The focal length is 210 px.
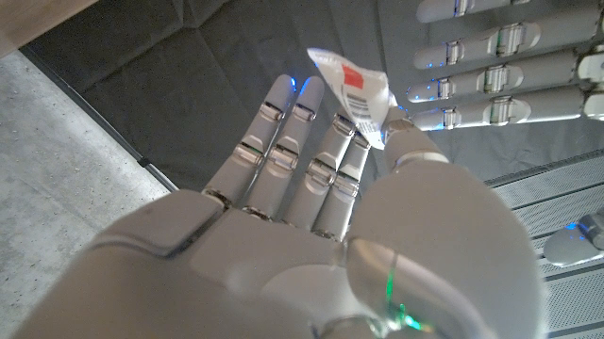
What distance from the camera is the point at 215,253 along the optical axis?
6.3 cm

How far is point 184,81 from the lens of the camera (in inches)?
21.49

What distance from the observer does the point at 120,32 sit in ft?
1.577

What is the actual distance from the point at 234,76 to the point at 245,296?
0.579m

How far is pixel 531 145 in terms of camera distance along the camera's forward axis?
68.7 centimetres

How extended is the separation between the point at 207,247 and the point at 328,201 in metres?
0.066

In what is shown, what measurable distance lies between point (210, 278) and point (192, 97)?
626 millimetres

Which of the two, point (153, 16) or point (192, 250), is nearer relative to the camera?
point (192, 250)

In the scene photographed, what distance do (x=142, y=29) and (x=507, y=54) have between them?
2.143ft

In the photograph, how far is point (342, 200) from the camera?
0.375 feet

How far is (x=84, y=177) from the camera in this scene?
1.863 feet

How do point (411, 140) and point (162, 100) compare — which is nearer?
point (411, 140)

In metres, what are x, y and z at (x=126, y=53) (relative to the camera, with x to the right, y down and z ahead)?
(-0.430, -0.275, 0.504)

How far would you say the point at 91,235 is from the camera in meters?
0.547

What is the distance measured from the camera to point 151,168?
0.697 m

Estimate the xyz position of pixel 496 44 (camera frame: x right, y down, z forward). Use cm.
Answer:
(12.8, -8.2, 14.0)

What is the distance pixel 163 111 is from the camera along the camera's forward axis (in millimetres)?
590

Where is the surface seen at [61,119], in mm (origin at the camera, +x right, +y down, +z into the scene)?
(-647, -142, 556)

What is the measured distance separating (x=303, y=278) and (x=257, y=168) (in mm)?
60

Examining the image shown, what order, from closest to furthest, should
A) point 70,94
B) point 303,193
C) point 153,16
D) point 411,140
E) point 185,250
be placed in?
1. point 185,250
2. point 411,140
3. point 303,193
4. point 153,16
5. point 70,94

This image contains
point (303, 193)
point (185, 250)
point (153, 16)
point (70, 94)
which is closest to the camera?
point (185, 250)

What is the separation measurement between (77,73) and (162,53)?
231mm

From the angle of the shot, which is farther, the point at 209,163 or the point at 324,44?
the point at 209,163
